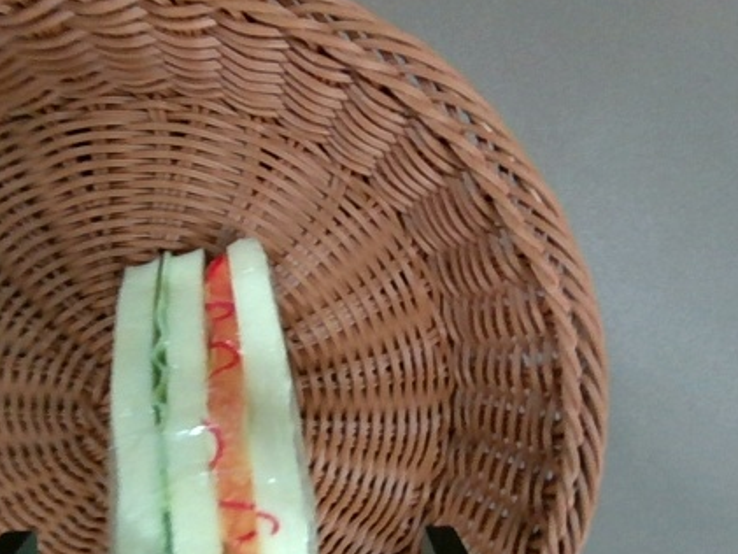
the sandwich observed depth (centimetres)	17.6
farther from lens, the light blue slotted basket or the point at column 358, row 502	No light blue slotted basket in this image
nearest to cam (the point at column 737, row 346|the point at column 586, row 323)	point at column 586, row 323
